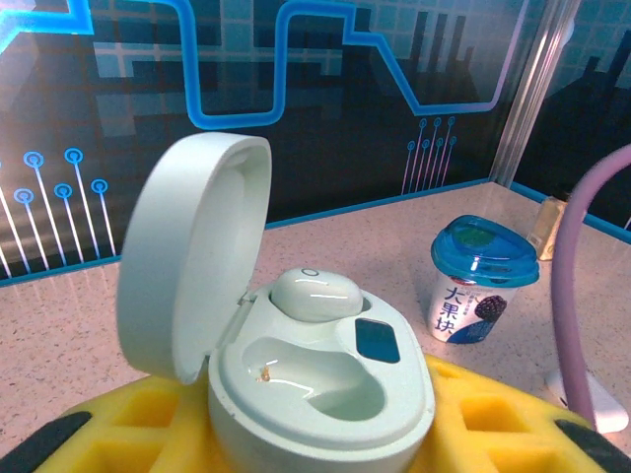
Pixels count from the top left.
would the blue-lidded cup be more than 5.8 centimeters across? Yes
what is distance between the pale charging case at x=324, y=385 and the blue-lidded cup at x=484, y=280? 30.4 centimeters
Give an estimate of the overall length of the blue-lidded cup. 12.4 centimeters
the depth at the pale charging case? 6.7 centimeters
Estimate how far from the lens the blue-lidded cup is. 33.4 centimeters
